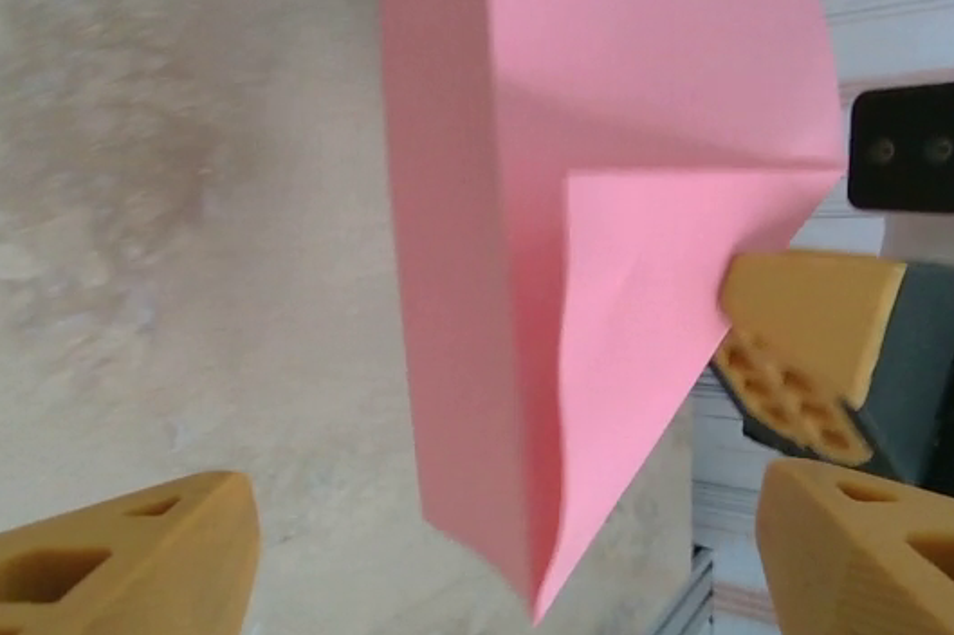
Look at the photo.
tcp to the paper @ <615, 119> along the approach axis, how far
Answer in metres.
0.084 metres.
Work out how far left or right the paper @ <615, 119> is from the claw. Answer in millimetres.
Right: 26 millimetres.
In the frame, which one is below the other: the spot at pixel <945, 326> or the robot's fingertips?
The robot's fingertips.
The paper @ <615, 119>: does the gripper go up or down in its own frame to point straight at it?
Up.
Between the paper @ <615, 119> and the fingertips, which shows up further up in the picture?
The paper @ <615, 119>.
